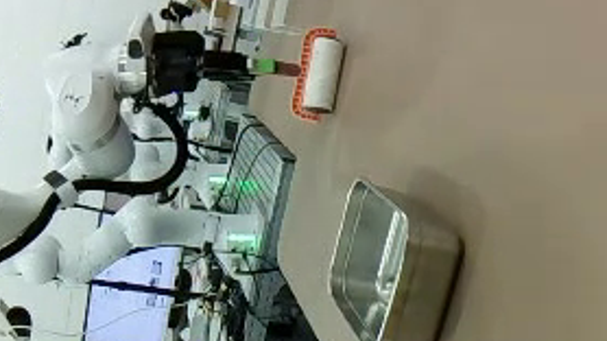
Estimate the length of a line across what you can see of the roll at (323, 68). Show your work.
Physical size ≈ 10.7 cm
Opposite edges: (316, 111), (329, 38)
Apparent size = √((329 - 316)² + (111 - 38)²) = 74 px
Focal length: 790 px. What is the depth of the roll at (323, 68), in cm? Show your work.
Depth = focal length × physical size / apparent size = 790 × 10.7 / 74 = 114.2 cm
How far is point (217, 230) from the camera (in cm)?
233.0
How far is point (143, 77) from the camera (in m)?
1.129
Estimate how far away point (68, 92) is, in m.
1.138
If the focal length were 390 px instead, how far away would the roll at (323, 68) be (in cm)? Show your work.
Depth = focal length × physical size / apparent size = 390 × 10.7 / 74 = 56.4 cm
